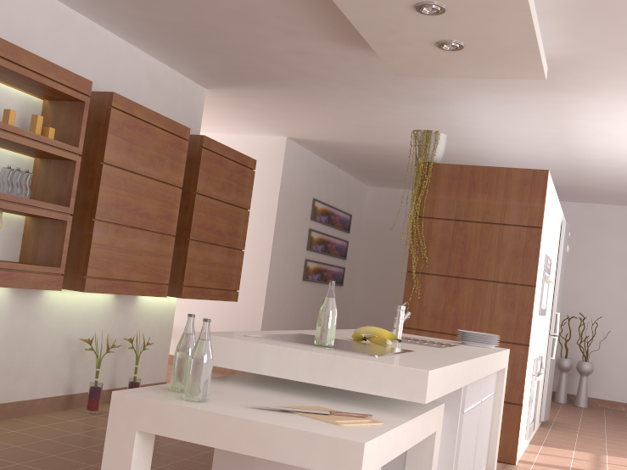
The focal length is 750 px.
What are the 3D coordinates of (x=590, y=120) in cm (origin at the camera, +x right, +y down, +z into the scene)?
(206, -85, 560)

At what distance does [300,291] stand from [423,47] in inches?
190

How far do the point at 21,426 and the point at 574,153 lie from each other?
5059 millimetres

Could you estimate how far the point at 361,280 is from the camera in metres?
10.4

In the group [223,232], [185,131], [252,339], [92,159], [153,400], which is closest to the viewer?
[153,400]

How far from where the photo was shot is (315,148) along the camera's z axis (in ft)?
26.9

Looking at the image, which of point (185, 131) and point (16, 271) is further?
point (185, 131)

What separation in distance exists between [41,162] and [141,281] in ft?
3.40

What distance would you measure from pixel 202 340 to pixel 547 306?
16.0ft

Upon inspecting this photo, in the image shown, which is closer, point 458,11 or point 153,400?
point 153,400

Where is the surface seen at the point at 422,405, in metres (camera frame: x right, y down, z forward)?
(0.38, 0.59, 2.59)

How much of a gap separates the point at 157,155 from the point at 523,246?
254 centimetres

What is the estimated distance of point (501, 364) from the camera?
3.93 meters

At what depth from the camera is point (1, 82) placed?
4059mm

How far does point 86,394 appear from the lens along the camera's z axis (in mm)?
5082

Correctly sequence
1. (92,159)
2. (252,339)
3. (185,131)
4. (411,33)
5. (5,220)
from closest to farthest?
(252,339)
(411,33)
(5,220)
(92,159)
(185,131)

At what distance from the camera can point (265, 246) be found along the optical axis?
7711 millimetres

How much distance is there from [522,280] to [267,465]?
3155mm

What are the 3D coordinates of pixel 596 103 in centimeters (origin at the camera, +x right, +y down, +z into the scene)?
(194, -90, 517)

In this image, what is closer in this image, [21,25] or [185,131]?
[21,25]

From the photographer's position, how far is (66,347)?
16.0 feet

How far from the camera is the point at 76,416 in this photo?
476cm

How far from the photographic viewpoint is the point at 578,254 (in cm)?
947
